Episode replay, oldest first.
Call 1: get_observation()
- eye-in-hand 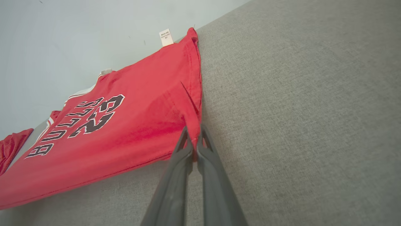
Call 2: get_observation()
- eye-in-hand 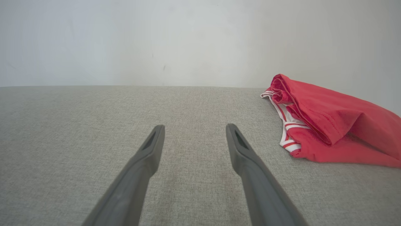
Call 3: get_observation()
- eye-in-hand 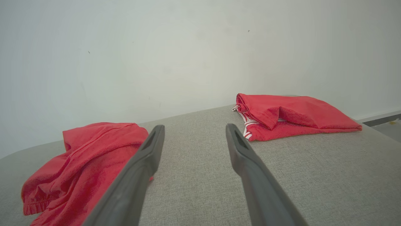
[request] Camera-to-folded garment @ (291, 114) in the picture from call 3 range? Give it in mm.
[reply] 281 mm
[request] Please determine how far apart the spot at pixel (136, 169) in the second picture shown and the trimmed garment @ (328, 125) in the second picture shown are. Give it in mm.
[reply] 198 mm
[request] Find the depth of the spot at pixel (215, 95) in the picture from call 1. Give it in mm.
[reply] 186 mm
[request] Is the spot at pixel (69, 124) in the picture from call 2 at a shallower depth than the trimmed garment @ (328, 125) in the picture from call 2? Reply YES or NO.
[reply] NO
